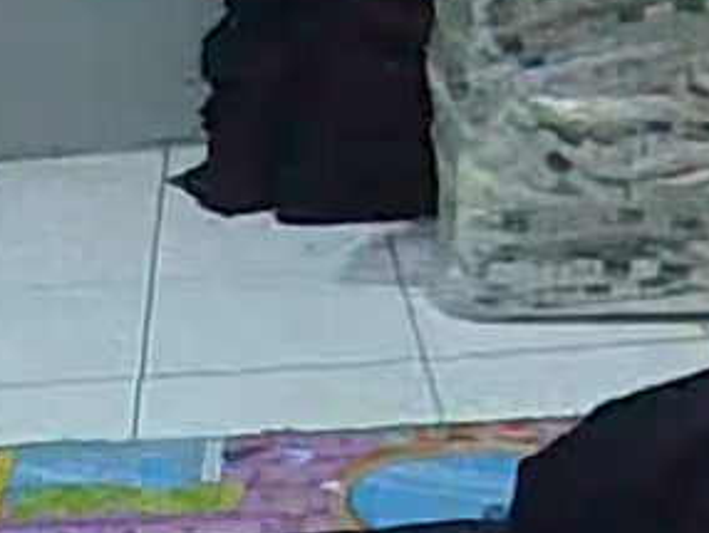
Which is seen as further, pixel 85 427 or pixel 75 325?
pixel 75 325

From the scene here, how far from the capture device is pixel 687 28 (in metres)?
1.705

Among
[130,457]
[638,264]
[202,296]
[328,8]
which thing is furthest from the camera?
[328,8]

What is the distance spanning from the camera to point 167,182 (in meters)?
2.459

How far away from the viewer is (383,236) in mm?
2172

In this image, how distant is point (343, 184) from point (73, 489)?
93.9 centimetres

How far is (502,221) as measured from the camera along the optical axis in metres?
1.787

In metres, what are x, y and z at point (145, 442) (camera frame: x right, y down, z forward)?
(-0.213, 0.179, 1.658)

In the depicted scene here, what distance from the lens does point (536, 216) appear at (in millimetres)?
1768

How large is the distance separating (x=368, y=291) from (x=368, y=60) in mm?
445

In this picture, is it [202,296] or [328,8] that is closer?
[202,296]

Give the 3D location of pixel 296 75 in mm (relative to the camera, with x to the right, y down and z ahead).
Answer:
(-84, -269, 2344)

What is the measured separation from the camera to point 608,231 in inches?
69.78

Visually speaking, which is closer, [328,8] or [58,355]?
[58,355]

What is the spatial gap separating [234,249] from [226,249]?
13mm

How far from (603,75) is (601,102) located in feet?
0.091

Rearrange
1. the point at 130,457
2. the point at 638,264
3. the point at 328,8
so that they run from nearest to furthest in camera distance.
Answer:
the point at 130,457 < the point at 638,264 < the point at 328,8

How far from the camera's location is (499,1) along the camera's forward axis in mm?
1718

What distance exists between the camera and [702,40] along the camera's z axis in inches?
67.38

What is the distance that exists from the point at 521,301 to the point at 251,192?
68.3cm

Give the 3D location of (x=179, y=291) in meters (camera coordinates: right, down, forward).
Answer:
(-0.216, 0.030, 2.026)

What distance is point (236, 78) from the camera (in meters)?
2.367

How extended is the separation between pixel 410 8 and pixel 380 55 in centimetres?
7.8
